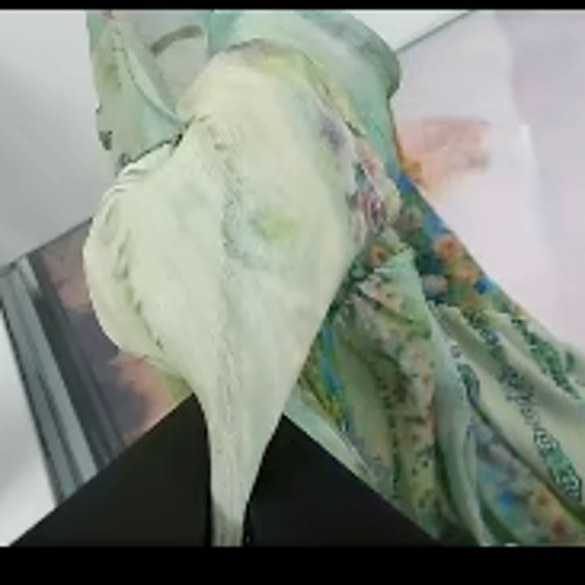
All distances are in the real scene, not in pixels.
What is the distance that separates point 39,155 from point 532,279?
0.737m

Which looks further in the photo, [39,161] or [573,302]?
[39,161]

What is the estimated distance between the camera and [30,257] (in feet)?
3.551

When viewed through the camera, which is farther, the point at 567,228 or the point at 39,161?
the point at 39,161

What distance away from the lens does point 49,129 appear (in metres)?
1.055

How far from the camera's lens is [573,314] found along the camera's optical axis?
0.604m

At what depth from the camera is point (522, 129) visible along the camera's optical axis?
0.871 metres

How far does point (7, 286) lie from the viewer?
102.6 cm

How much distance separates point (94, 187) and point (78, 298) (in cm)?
26.3

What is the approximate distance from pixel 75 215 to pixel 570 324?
78.1cm

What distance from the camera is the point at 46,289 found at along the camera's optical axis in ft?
3.203

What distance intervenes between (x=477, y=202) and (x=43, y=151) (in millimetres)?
638

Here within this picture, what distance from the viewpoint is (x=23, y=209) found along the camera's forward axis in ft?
3.581

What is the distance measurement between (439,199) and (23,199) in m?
0.629

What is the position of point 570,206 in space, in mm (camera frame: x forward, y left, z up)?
(720, -259, 80)

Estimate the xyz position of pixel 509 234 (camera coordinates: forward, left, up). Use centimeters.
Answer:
(71.9, -20.4, 5.4)

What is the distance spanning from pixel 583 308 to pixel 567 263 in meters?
0.066

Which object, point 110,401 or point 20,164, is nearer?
point 110,401

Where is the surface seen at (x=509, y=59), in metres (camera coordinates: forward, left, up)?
(1.041, -0.292, 0.316)

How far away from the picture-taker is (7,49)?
0.988m

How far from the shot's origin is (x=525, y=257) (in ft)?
2.243
